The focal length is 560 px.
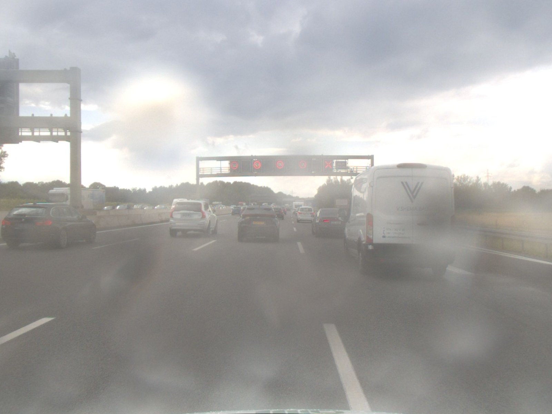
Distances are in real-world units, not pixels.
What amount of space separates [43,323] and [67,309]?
38.7 inches

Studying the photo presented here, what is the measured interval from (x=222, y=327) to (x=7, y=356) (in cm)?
251

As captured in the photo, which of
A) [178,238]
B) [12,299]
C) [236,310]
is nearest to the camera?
[236,310]

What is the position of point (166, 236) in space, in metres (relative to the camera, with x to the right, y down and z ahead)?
(-4.98, 1.27, 25.31)

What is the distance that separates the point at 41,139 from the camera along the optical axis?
122 feet

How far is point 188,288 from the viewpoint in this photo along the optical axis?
10.4 m

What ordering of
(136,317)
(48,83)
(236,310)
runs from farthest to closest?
(48,83)
(236,310)
(136,317)

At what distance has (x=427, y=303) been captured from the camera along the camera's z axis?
928cm

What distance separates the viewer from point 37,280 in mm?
11181

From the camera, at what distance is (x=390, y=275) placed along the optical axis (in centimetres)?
1144

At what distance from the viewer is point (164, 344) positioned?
627 cm

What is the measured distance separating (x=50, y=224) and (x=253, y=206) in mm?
8565

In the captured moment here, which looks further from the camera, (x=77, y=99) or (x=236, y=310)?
(x=77, y=99)

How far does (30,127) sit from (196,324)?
3314 centimetres

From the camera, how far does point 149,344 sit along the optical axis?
20.6ft

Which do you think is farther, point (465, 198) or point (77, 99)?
point (77, 99)

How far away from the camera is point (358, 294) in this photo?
10029mm

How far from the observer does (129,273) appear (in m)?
12.8

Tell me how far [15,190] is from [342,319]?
39.9ft

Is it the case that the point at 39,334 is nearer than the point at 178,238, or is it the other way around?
the point at 39,334

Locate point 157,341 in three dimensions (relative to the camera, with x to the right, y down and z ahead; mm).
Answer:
(-1344, 1454, 6305)

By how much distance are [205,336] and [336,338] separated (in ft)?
5.14

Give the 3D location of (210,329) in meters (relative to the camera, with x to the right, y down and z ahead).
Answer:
(-0.83, 1.48, 7.08)
